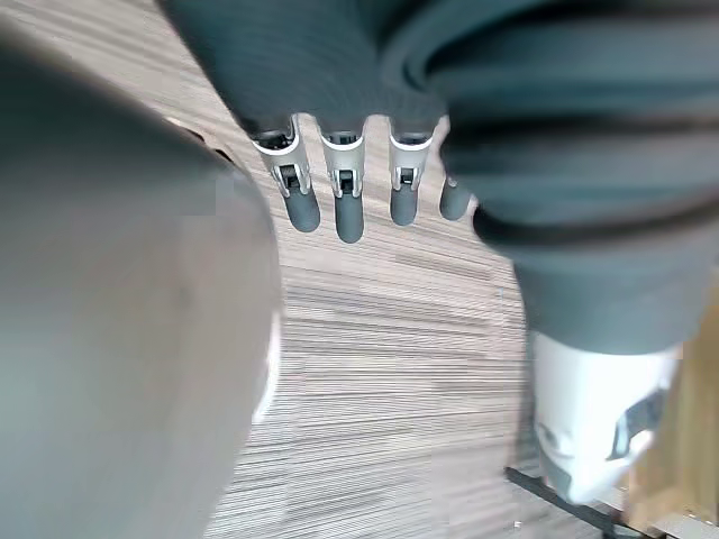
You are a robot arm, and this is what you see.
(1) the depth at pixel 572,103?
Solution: I'd say 4.8cm.
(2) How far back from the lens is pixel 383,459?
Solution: I'd say 67.9cm.
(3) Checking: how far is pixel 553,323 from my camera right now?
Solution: The depth is 7.5cm.
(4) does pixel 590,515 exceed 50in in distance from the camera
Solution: Nope
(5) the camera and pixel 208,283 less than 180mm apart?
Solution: Yep
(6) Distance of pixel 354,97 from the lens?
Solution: Around 7.4cm.
